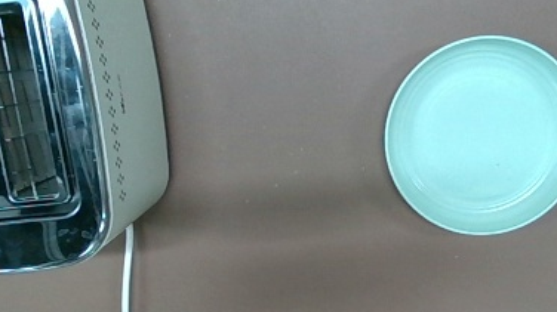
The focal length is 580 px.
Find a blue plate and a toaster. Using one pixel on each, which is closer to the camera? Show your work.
Blue plate: pixel (486, 126), depth ≈ 58.0 cm
Toaster: pixel (42, 17), depth ≈ 39.2 cm
Depths: 39.2 < 58.0
Closer: toaster
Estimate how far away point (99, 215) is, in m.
0.422
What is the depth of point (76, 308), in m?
0.626
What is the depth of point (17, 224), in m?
0.420
